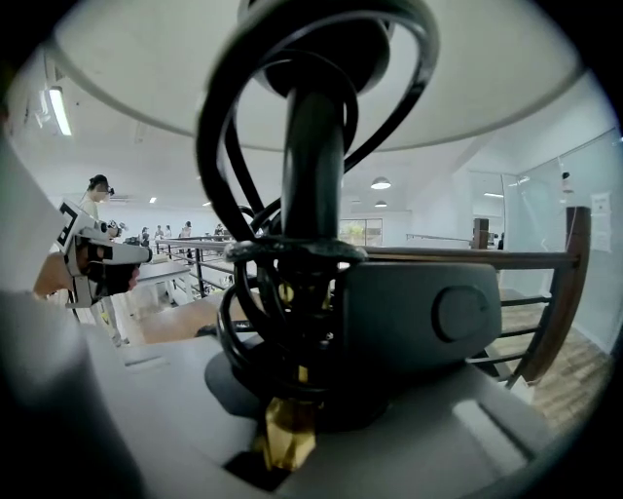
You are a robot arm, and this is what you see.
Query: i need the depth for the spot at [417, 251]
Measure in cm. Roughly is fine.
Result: I'd estimate 50 cm.
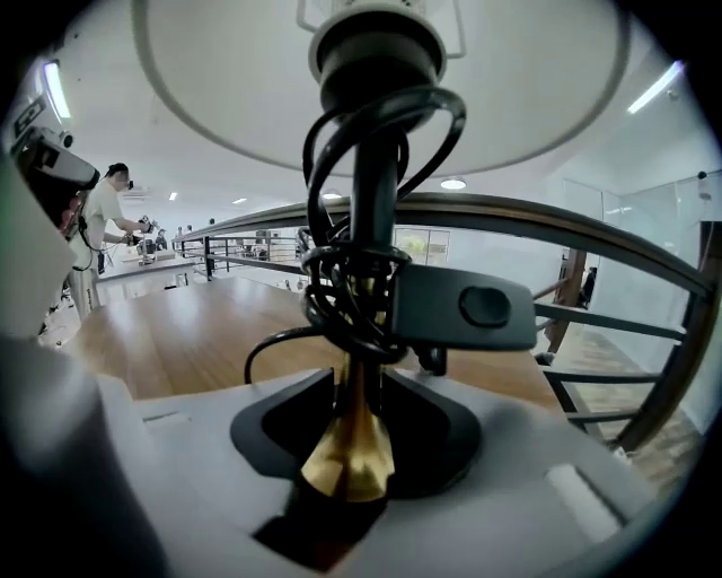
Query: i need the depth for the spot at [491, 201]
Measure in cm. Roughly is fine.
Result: I'd estimate 29 cm.
